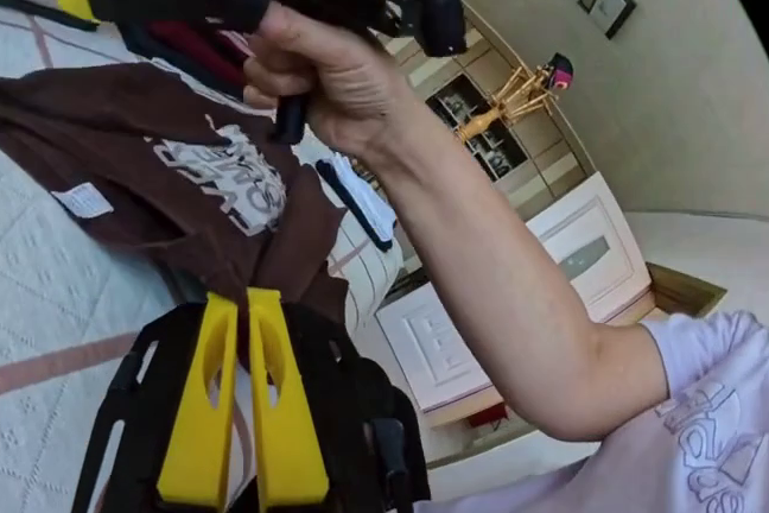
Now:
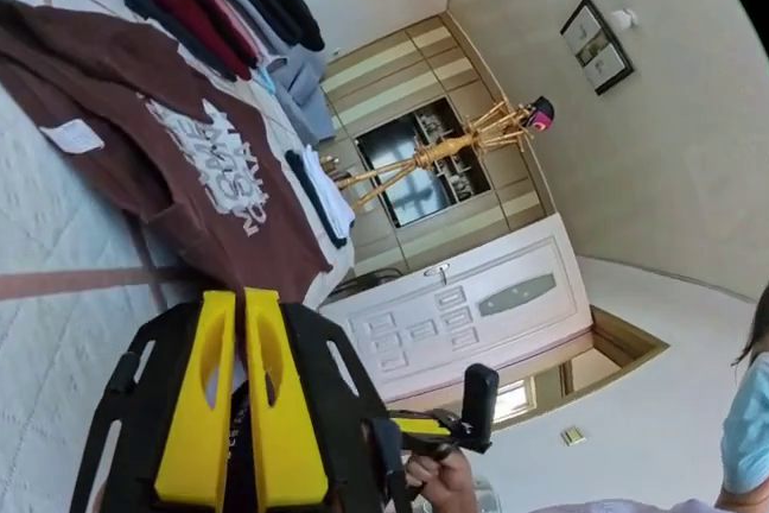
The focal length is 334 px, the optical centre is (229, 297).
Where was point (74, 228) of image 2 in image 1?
[108, 294]
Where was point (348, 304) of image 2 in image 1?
[403, 304]
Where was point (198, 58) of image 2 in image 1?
[209, 86]
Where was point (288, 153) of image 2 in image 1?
[318, 163]
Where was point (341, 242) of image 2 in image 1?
[387, 245]
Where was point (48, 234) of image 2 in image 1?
[83, 306]
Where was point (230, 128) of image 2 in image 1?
[252, 147]
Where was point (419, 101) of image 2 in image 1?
[438, 83]
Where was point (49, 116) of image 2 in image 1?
[60, 181]
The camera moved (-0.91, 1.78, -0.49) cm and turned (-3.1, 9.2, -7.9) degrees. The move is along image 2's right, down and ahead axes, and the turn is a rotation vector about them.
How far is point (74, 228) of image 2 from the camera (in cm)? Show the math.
Same point in image 1: (108, 294)
Lens distortion: too large to triangulate
Depth ≈ 19.2 cm
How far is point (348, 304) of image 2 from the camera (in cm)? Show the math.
Same point in image 1: (403, 304)
Lens distortion: too large to triangulate
Depth ≈ 257.9 cm
